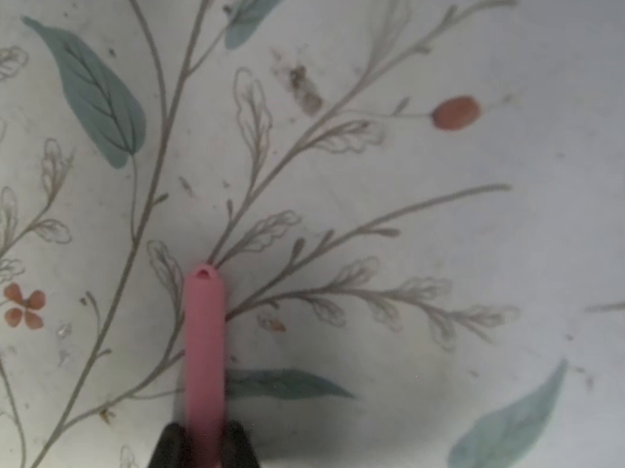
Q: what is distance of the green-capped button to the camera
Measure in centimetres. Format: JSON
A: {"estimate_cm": null}
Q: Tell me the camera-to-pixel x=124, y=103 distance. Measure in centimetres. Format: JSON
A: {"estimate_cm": 7.6}
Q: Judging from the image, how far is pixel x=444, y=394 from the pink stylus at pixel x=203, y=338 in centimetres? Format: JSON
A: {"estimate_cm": 5.2}
